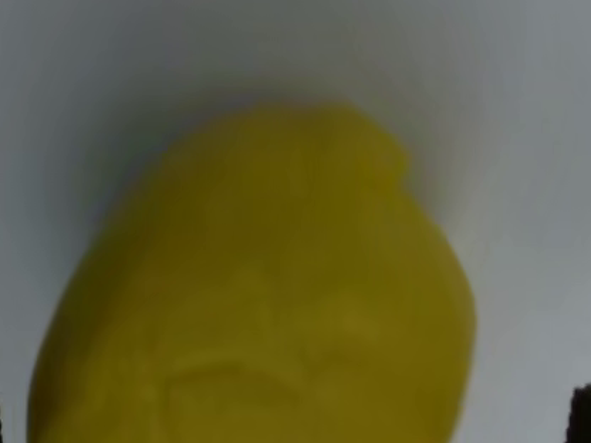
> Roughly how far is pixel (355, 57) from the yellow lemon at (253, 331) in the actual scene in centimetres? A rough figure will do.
7
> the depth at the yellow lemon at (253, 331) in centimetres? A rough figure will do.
12
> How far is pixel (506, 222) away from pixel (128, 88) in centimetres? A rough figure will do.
8
